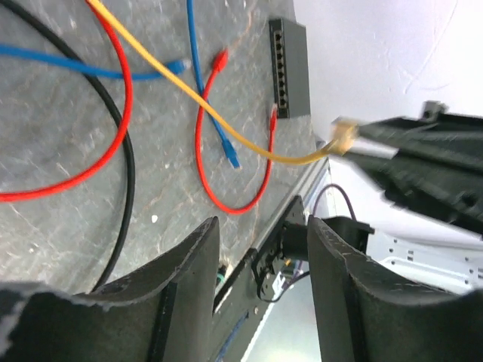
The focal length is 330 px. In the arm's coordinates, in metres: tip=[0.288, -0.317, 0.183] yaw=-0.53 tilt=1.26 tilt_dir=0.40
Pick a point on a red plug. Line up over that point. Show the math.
Red plug: at (221, 56)
Going straight down, the gripper lands at: (46, 206)
Gap right in the picture: about 0.195 m
Gap up in the picture: about 0.169 m
Picture right, in the arm's axes = (cos(yaw), sin(yaw)) = (cos(-0.53), sin(-0.53)) = (0.863, -0.506)
Picture up, in the arm's axes = (-sin(yaw), cos(yaw)) = (0.506, 0.863)
Move = gap right * picture right + gap up * picture up = 0.195 * (0.863, -0.506) + 0.169 * (0.506, 0.863) = (0.254, 0.047) m
New position = tip + move = (0.288, -0.317) + (0.254, 0.047) = (0.542, -0.270) m
Distance to move = sqrt(0.254^2 + 0.047^2) = 0.258 m
Lined up before moving (within 0.02 m)? 0.258 >= 0.02, so no
